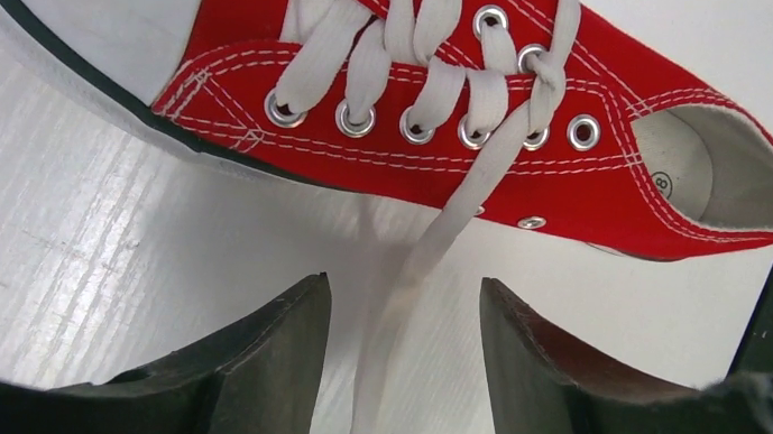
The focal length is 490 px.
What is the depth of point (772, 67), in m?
0.24
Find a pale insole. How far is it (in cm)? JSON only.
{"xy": [674, 151], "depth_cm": 19.4}
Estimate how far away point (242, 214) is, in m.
0.15
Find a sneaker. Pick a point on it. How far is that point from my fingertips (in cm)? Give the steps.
Where the fingertips would meet: pixel (405, 285), depth ≈ 14.9 cm
Sneaker: pixel (396, 80), depth ≈ 12.0 cm
Ahead = object depth − fingertip depth = 12.0 − 14.9 = -2.9 cm
Right of the fingertips ≈ -0.1 cm
Down from the fingertips ≈ -5.4 cm
Distance = √(ahead² + right² + down²) = √((-2.9)² + (-0.1)² + (-5.4)²) = 6.1 cm
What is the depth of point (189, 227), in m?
0.15
